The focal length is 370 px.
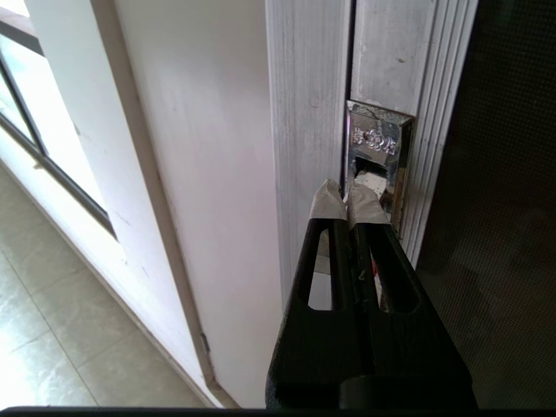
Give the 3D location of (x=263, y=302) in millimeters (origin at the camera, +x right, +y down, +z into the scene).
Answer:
(-27, 189, 761)

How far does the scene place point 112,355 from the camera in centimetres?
175.6

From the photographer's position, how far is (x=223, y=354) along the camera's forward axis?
45.54 inches

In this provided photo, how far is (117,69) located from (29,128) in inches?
62.27

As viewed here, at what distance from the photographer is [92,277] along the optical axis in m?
2.099

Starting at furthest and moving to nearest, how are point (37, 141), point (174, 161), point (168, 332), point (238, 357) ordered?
point (37, 141) → point (168, 332) → point (238, 357) → point (174, 161)

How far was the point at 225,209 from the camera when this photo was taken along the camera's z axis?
27.72 inches

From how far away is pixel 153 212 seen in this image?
91.5 cm

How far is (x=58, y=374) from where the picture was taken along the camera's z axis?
1.714 m

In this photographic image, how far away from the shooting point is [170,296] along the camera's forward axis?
115.3 cm

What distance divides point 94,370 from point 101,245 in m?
0.562

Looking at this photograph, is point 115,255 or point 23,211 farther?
point 23,211

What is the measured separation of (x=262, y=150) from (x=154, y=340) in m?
1.415

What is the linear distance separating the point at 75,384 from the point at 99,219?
0.726 m

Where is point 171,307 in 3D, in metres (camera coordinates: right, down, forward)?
(-0.325, 0.309, 1.203)

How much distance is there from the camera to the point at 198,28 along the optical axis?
0.521m

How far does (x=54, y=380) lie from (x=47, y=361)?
0.112 meters

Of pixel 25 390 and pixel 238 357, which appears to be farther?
pixel 25 390

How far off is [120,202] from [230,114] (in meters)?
0.617

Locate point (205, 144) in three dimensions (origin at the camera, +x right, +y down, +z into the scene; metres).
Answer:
(-0.119, -0.107, 0.647)

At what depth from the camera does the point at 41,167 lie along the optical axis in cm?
203.1

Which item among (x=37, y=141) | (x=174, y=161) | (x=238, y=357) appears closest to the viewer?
(x=174, y=161)

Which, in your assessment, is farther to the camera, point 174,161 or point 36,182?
point 36,182
